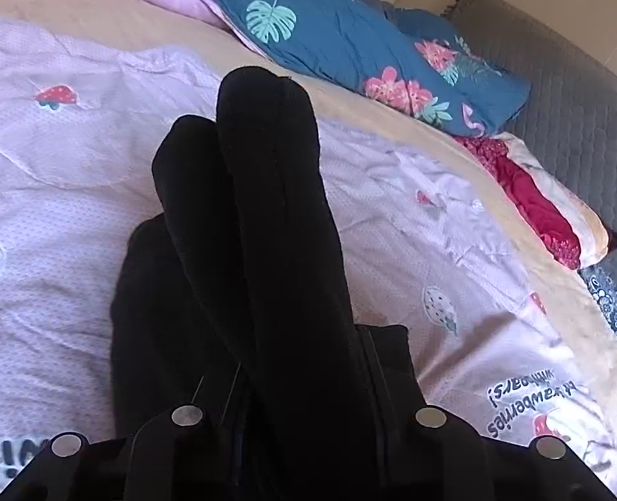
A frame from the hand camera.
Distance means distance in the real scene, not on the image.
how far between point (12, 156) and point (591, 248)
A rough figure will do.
1288 mm
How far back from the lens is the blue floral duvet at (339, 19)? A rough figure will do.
793 mm
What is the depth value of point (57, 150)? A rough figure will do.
301 mm
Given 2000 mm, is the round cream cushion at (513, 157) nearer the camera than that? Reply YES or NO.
not in frame
